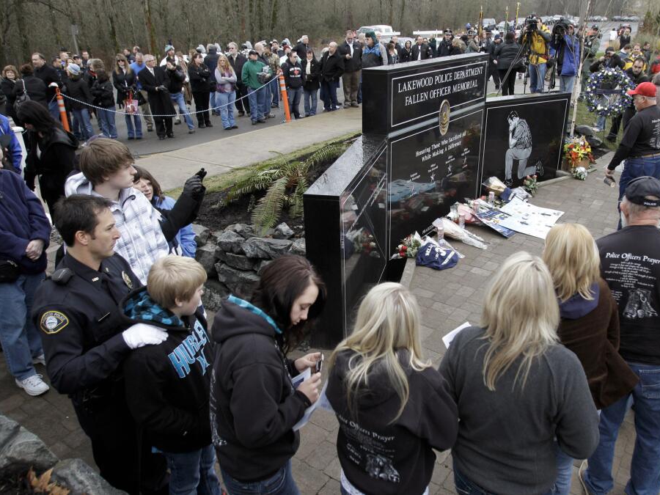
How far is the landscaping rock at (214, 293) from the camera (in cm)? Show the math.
Opposite edges: (223, 284), (204, 308)
Actual span ≈ 32.9 cm
Span in pixels = √((223 − 204)² + (308 − 284)²) = 31 px
Focal length ≈ 530 px
Depth = focal length × actual span ÷ span in pixels = 530 × 32.9 ÷ 31 = 562.5 cm
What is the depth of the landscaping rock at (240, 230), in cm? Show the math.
Opposite edges: (229, 225), (255, 235)
Actual span ≈ 32.0 cm
Span in pixels = √((255 − 229)² + (235 − 225)²) = 28 px
Depth = focal length × actual span ÷ span in pixels = 530 × 32.0 ÷ 28 = 605.7 cm
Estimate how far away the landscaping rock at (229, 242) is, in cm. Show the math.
Opposite edges: (217, 238), (244, 242)
Actual span ≈ 28.6 cm
Span in pixels = √((244 − 217)² + (242 − 238)²) = 27 px
Depth = focal length × actual span ÷ span in pixels = 530 × 28.6 ÷ 27 = 561.4 cm
